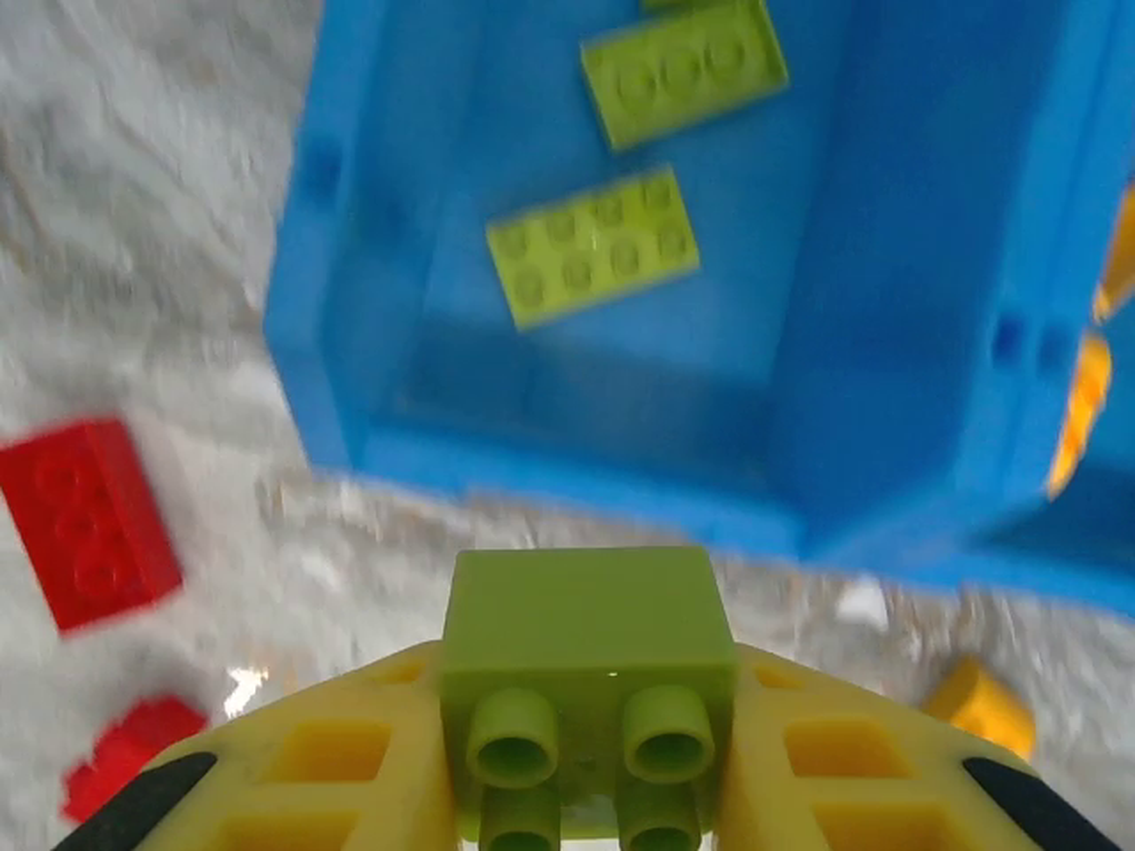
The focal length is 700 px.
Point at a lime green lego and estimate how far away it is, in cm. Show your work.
Location: (664, 75)
Edge pixels: (594, 100), (774, 35)
Size in the image = sqrt((774 - 594)^2 + (100 - 35)^2) = 191 px
Actual size: about 6.4 cm
Distance from the camera = focal length * actual size / size in the image = 700 * 6.4 / 191 = 23.5 cm
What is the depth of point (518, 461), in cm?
19.3
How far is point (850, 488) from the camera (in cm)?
18.5
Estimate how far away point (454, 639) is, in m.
0.075
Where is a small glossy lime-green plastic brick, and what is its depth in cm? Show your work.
Location: (621, 238)
Edge pixels: (501, 277), (688, 215)
Size in the image = sqrt((688 - 501)^2 + (277 - 215)^2) = 197 px
Actual size: about 6.4 cm
Distance from the camera = focal length * actual size / size in the image = 700 * 6.4 / 197 = 22.7 cm
